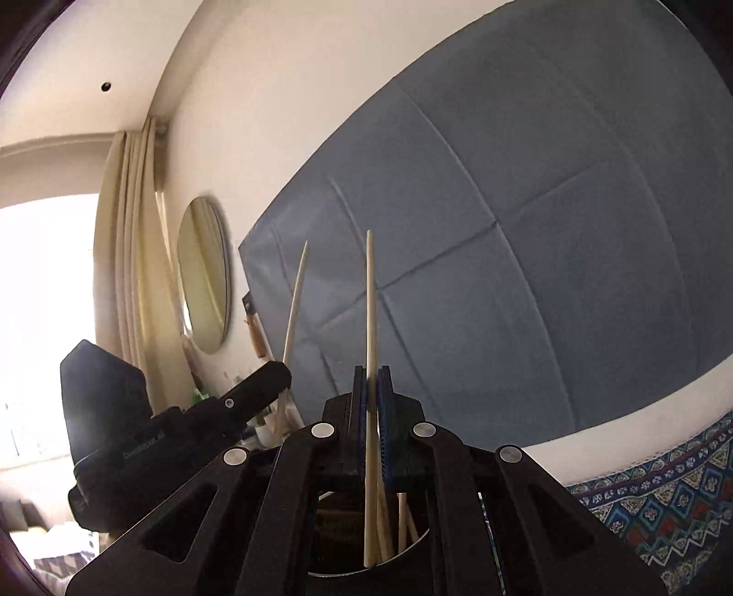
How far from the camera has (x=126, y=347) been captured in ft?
2.663

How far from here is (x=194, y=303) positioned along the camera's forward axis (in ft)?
3.259

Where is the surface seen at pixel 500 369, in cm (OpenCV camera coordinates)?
(17.9, 8.5, 33.8)

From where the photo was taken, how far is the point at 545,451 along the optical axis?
0.988 feet

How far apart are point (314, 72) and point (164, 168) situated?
143.8cm

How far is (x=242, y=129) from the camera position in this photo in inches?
25.54

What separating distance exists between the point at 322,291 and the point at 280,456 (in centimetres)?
46.7

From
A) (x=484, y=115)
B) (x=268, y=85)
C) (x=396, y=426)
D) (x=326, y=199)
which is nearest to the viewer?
(x=396, y=426)

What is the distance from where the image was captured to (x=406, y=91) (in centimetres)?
34.9

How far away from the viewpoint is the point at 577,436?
0.273 metres

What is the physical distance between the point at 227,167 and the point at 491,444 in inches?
37.82

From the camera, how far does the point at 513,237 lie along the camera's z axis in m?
0.305

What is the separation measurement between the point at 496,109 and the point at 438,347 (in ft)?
1.143

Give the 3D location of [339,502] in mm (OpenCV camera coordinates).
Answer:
(-18, 134, 157)

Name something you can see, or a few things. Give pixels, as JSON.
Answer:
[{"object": "patterned tablecloth", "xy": [664, 481]}]

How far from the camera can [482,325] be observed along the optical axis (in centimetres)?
34.7

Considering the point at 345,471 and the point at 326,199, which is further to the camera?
the point at 326,199

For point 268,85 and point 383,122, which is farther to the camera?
point 268,85
